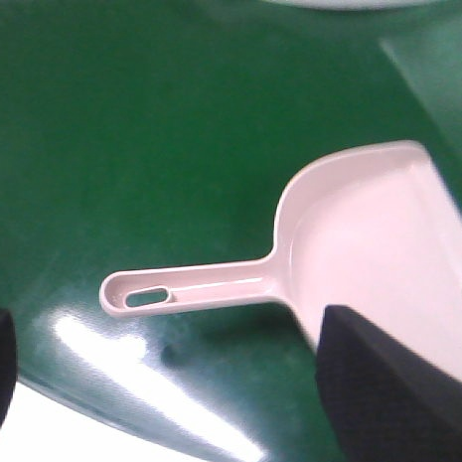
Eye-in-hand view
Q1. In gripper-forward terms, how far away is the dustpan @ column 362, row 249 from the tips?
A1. Something like 26.6 cm.

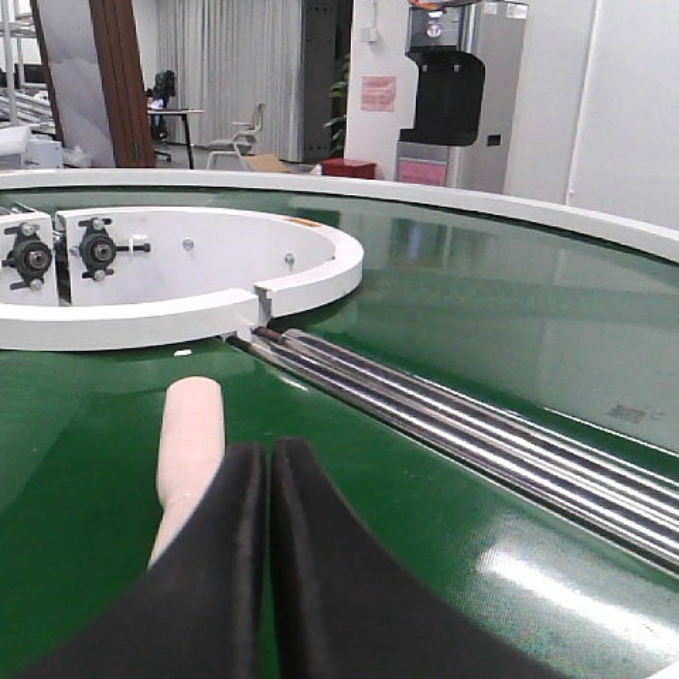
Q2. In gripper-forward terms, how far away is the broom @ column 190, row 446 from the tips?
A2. Something like 23.9 cm.

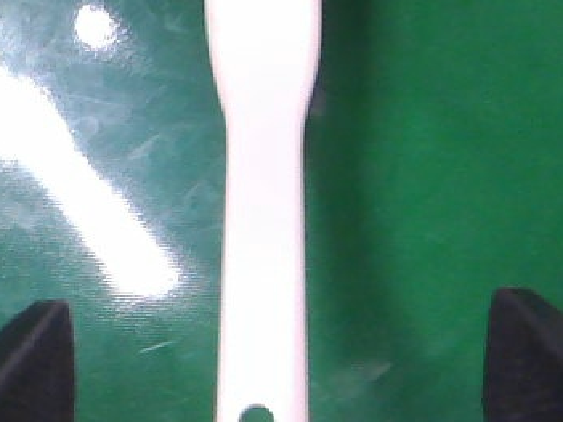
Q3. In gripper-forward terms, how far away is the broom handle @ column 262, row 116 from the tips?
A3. Something like 13.0 cm.

